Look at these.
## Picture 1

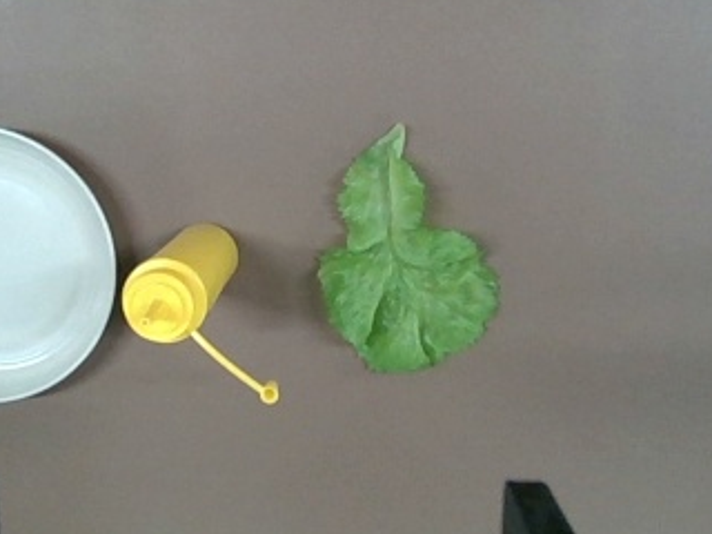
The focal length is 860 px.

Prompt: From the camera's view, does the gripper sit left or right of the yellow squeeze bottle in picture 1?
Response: right

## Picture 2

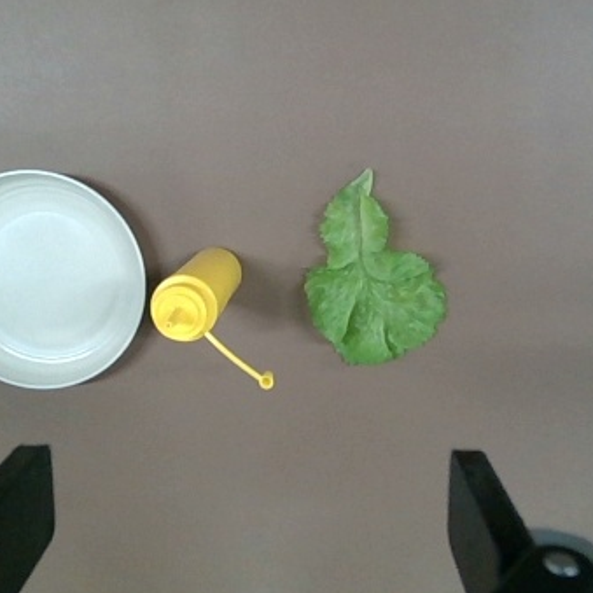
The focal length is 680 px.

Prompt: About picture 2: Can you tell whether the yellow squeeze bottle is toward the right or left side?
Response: left

